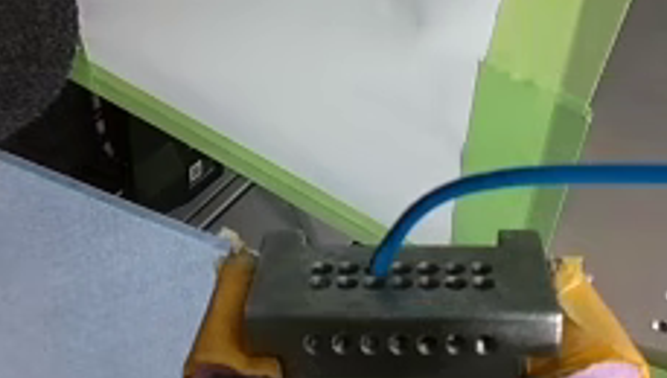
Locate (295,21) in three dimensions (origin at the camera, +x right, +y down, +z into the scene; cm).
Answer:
(-1.6, -6.9, 36.3)

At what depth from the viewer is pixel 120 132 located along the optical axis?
893 mm

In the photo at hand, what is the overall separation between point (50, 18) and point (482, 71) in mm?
264

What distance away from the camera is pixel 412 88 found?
339mm

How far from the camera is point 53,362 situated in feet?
1.914

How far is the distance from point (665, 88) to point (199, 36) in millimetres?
231

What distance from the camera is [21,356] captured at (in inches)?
23.67

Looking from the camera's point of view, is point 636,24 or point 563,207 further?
point 563,207

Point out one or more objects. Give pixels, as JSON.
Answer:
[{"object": "blue cable", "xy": [639, 178]}]

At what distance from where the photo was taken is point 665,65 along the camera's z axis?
10.25 inches

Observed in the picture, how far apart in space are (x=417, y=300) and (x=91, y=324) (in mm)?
447

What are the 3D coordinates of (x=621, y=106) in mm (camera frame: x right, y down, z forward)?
(94, -27, 281)

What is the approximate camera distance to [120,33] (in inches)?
18.34

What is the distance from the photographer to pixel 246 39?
1.298 ft

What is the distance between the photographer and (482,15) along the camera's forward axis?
0.293 m

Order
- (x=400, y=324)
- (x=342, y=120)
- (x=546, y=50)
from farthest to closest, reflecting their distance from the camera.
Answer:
(x=342, y=120) → (x=546, y=50) → (x=400, y=324)

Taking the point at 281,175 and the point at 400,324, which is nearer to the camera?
the point at 400,324

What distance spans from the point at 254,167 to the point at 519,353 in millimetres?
355
